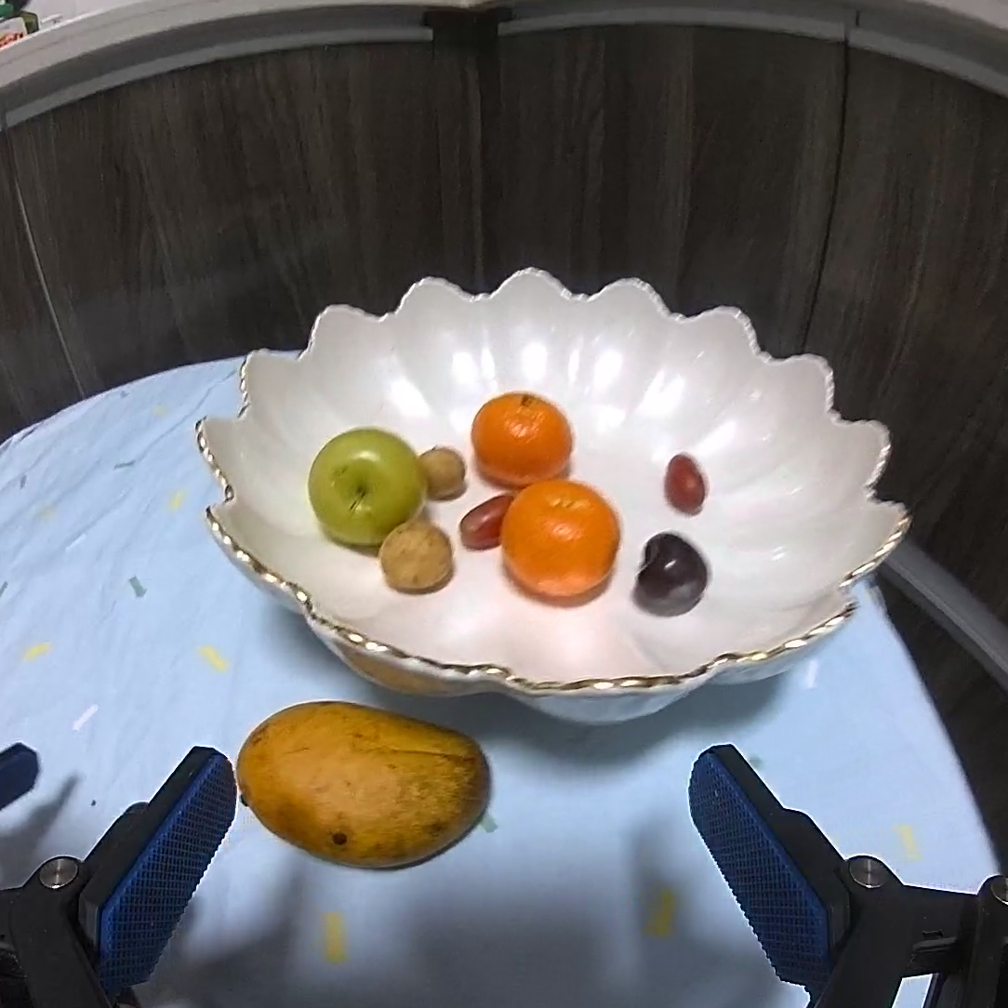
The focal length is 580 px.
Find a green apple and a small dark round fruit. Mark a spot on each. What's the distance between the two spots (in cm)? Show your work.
Green apple: pixel (367, 488), depth ≈ 21.6 cm
Small dark round fruit: pixel (672, 580), depth ≈ 19.9 cm
Offset across the image ≈ 11.8 cm
Depth offset = 21.6 - 19.9 = 1.7 cm
Total distance = √(offset across the image² + depth offset²) = √(11.8² + 1.7²) = 11.9 cm
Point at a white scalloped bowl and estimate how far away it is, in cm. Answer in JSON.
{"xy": [646, 383], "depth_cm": 29.8}
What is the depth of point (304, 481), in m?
0.25
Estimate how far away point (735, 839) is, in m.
0.09
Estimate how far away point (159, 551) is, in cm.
25.8
